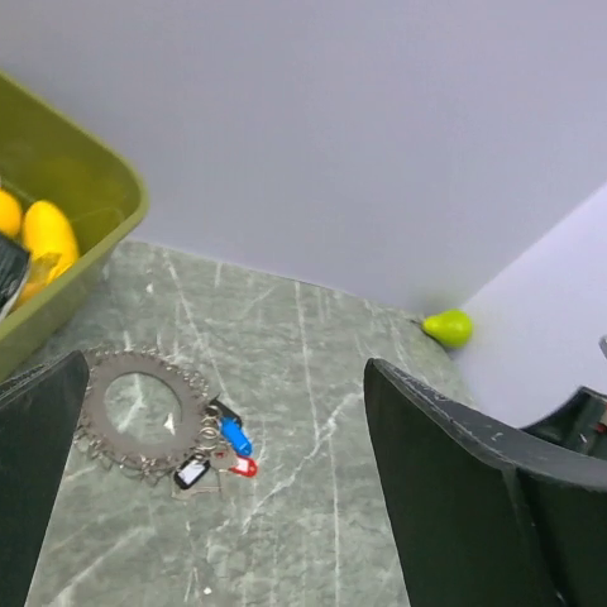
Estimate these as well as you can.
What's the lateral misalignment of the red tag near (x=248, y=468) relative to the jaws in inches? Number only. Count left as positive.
-0.4

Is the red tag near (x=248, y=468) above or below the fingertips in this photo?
below

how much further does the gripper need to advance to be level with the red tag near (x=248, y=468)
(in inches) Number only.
4.9

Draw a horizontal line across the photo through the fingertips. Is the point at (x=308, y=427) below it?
yes

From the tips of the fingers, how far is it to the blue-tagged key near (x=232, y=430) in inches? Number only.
16.4

